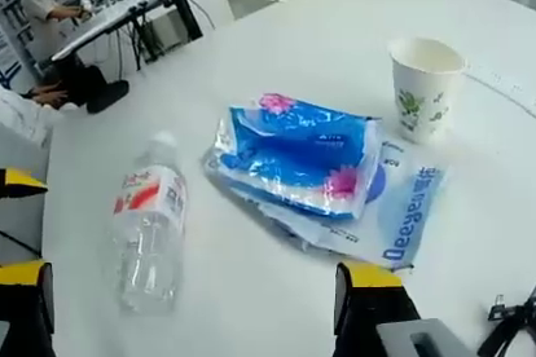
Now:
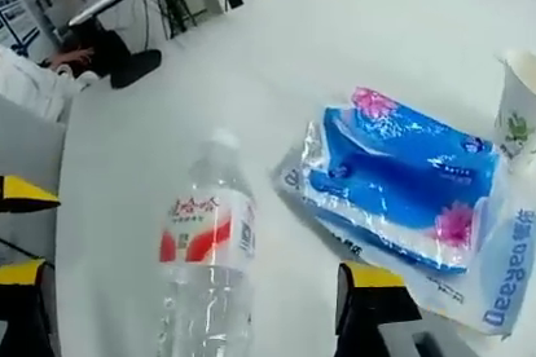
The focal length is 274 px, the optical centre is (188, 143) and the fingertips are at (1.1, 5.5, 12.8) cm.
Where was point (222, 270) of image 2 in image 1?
[153, 213]
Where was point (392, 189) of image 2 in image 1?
[286, 160]
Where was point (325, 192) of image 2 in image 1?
[235, 168]
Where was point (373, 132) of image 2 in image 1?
[274, 123]
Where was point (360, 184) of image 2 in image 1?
[261, 159]
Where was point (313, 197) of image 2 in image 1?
[227, 173]
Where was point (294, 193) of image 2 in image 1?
[215, 173]
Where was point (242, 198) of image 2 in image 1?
[171, 173]
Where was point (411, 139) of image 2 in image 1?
[306, 124]
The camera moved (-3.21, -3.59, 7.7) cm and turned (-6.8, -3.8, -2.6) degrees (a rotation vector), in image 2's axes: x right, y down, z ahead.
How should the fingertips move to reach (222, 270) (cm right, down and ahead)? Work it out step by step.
Same point in image 1: (153, 213)
Lens distortion: too large to triangulate
Depth by eye ≈ 12.5 cm
Right of the camera ≈ 1.7 cm
Down from the camera ≈ 6.3 cm
From the fingertips = (right, down, depth) − fingertips = (1.7, 6.3, 12.5) − (1.1, 5.5, 12.8) = (0.6, 0.8, -0.3) cm
Between the fingers? yes
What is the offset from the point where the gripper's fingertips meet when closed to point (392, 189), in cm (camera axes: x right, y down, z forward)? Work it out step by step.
Same point in image 1: (286, 160)
Lens distortion: too large to triangulate
Depth by eye ≈ 13.3 cm
Right of the camera ≈ 12.6 cm
Down from the camera ≈ 2.8 cm
From the fingertips = (right, down, depth) − fingertips = (12.6, 2.8, 13.3) − (1.1, 5.5, 12.8) = (11.5, -2.7, 0.5) cm
Between the fingers? no
